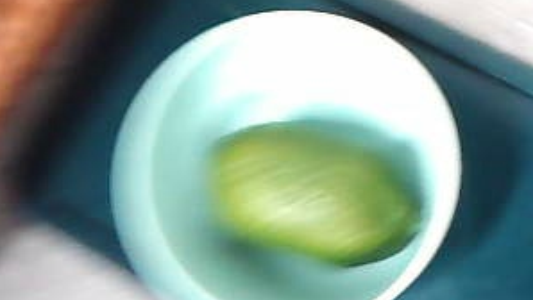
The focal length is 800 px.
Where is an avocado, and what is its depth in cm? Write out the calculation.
Location: (313, 193)
Edges: (208, 170), (419, 219)
Apparent size = √((419 - 208)² + (219 - 170)²) = 217 px
Actual size ≈ 8.0 cm
Depth = focal length · actual size / apparent size = 800 · 8.0 / 217 = 29.5 cm
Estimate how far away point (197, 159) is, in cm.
31.6
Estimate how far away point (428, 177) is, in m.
0.296
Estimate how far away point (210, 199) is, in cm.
32.0
